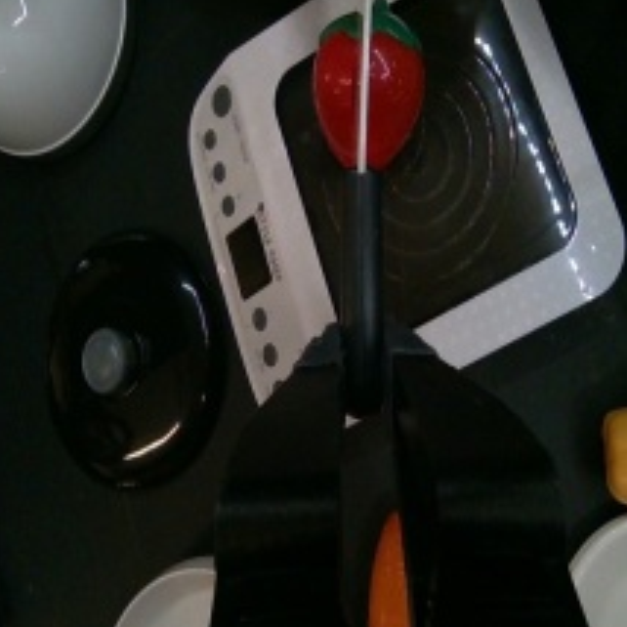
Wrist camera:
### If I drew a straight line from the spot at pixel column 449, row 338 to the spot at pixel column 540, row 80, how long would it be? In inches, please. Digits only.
4

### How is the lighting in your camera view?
Dim, with some bright reflections

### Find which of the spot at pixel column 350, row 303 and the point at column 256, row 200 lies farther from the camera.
point at column 256, row 200

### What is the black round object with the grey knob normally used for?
Covering a pot or pan

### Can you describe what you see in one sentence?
A black gripper is holding the black handle of a utensil with a red, strawberry-shaped end over a dark surface, with a white-framed electric cooktop, a black lid with a grey knob, an orange object and parts of some white dishes around it.

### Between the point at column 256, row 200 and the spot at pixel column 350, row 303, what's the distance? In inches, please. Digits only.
5

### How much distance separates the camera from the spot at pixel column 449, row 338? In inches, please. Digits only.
8

